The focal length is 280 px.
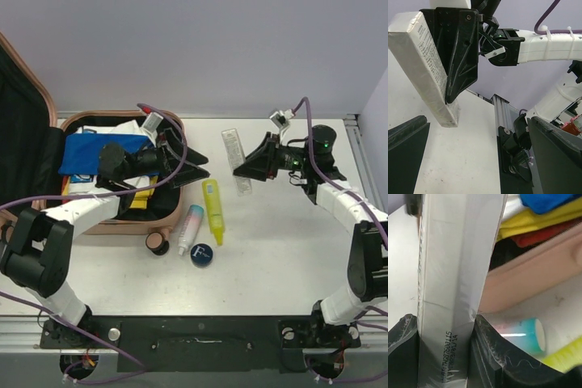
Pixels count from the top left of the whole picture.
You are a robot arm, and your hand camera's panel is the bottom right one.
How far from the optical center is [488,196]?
3.53 inches

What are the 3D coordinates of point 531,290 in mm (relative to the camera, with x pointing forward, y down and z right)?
(379, -1, 60)

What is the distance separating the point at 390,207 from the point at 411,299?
39.2 centimetres

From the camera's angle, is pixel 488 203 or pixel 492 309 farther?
pixel 492 309

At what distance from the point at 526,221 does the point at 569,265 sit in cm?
9.1

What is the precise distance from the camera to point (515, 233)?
40.0 cm

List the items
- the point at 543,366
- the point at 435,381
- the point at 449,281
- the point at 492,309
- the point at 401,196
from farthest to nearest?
the point at 401,196, the point at 492,309, the point at 435,381, the point at 449,281, the point at 543,366

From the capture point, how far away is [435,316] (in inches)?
4.30

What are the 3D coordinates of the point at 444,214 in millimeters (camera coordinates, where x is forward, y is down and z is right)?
(91, -25, -13)

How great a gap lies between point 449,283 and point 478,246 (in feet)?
0.06

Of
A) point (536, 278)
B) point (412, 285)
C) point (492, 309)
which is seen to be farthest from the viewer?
point (412, 285)

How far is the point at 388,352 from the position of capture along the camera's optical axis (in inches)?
3.35

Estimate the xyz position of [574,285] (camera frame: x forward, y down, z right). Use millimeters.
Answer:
(406, -7, 121)

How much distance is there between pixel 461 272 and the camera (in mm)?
102

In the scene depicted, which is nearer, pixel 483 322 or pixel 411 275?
pixel 483 322

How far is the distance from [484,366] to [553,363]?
10.34 inches

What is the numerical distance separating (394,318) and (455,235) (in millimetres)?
488

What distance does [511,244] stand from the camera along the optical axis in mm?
436

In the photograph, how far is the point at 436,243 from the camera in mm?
96

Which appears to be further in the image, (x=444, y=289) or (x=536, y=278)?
(x=536, y=278)

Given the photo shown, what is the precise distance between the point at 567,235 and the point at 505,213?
0.357ft

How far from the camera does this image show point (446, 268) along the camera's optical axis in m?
0.10

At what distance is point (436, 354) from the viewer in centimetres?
11.7
